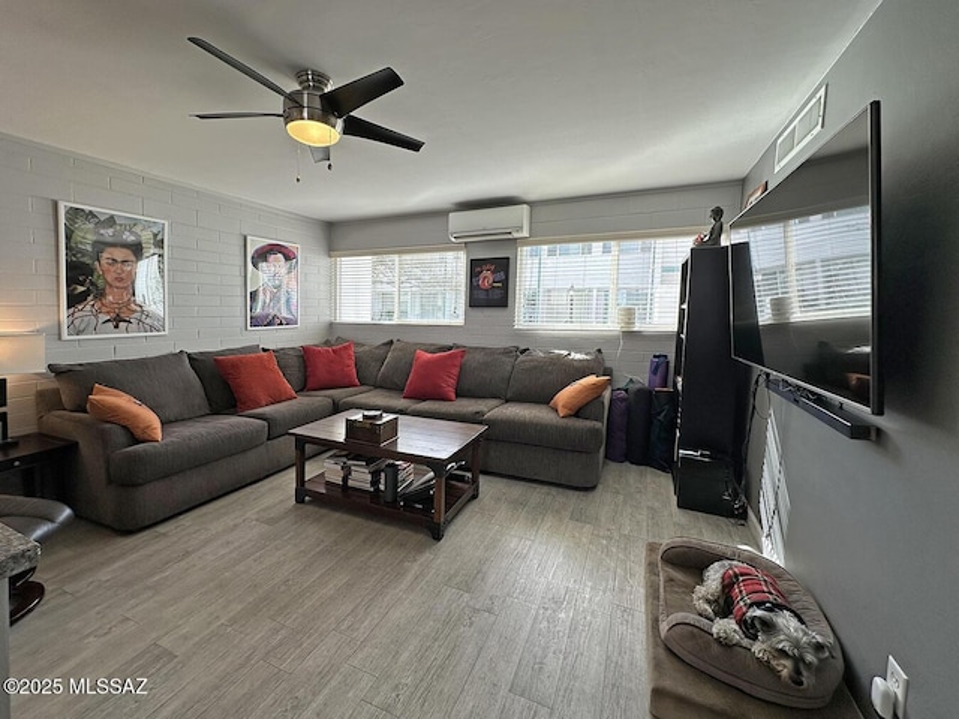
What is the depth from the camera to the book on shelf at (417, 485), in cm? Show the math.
Edges: (427, 468), (402, 506)
True span across the view ≈ 28.4 cm
Span in pixels = √((427 - 402)² + (506 - 468)²) = 45 px
Focal length ≈ 430 px
Distance from the camera = focal length · true span / span in pixels = 430 · 28.4 / 45 = 271.4 cm
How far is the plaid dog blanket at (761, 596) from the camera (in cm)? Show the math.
Edges: (724, 569), (801, 621)
True span across the view ≈ 31.4 cm
Span in pixels = √((801 - 724)² + (621 - 569)²) = 93 px
Distance from the camera = focal length · true span / span in pixels = 430 · 31.4 / 93 = 145.2 cm
